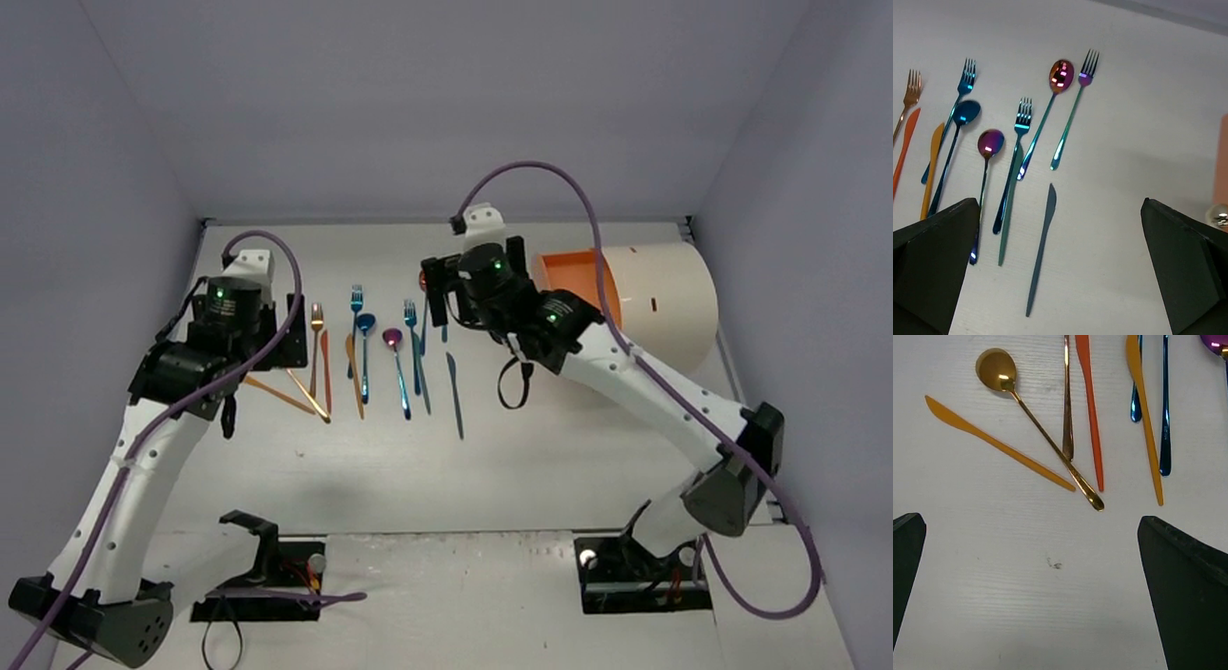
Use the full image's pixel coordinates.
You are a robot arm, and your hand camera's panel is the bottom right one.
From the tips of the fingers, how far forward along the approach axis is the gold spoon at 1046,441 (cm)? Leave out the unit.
19.7
